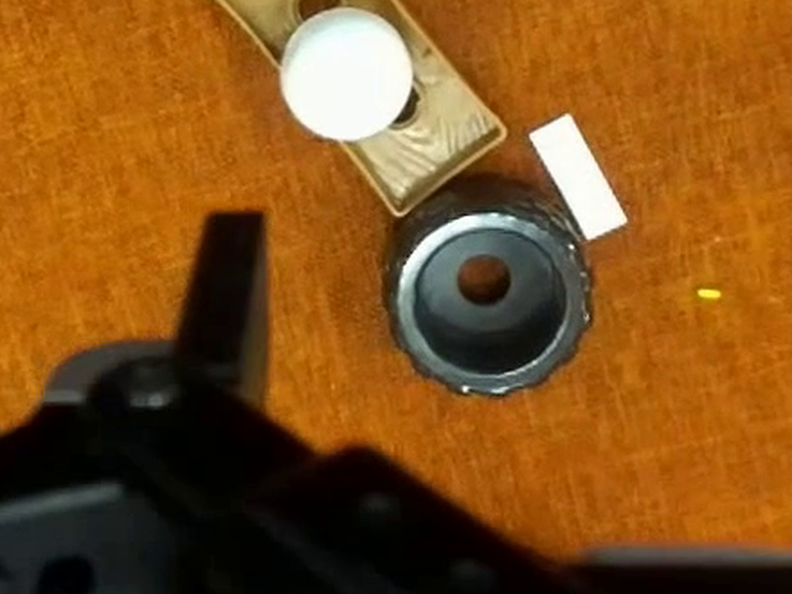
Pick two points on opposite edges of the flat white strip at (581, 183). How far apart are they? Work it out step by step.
True span ≈ 3.9 cm
Opposite edges: (547, 123), (609, 233)
Span in pixels = sqrt((609 - 547)^2 + (233 - 123)^2) = 126 px
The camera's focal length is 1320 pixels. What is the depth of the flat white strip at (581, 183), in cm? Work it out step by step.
Depth = focal length * true span / span in pixels = 1320 * 3.9 / 126 = 40.9 cm
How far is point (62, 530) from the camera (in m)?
0.112
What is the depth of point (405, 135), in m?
0.385
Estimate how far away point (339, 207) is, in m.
0.396
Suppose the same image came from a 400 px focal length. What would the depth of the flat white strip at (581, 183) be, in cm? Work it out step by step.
Depth = focal length * true span / span in pixels = 400 * 3.9 / 126 = 12.4 cm
